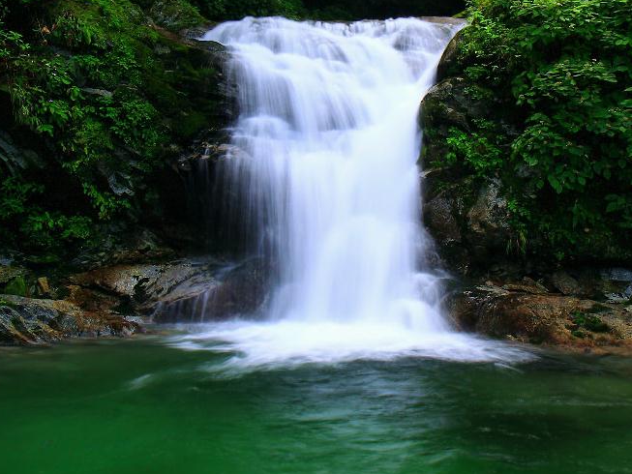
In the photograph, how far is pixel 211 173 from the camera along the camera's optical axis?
7.93 metres

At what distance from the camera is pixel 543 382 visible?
444cm

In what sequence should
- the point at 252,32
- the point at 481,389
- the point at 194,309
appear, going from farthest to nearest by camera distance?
1. the point at 252,32
2. the point at 194,309
3. the point at 481,389

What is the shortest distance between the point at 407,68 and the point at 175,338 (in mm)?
6456

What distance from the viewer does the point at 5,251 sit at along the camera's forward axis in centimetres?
745

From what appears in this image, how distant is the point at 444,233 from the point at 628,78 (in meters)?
2.84

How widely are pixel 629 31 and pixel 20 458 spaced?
7340 millimetres

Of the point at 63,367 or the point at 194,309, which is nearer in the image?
the point at 63,367

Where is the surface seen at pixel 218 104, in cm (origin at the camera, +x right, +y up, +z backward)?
(-149, 202, -862)

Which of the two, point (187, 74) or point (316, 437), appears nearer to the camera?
point (316, 437)

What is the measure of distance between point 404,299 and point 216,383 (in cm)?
302

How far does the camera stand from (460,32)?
26.8ft

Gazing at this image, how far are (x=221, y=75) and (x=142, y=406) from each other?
607 cm

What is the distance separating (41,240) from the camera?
7.51 m

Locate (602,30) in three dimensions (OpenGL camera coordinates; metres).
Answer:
(3.45, 2.49, -6.64)

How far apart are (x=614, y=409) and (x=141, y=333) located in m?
4.90

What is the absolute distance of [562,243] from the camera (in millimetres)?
6811

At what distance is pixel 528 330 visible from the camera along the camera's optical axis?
6.00 meters

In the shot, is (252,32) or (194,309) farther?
(252,32)

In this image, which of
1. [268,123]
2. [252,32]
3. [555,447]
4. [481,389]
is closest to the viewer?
[555,447]

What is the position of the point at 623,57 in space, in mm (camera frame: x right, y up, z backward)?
(3672, 2142, -6569)

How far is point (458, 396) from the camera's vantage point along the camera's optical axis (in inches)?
164

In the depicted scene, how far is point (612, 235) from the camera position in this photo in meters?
6.79
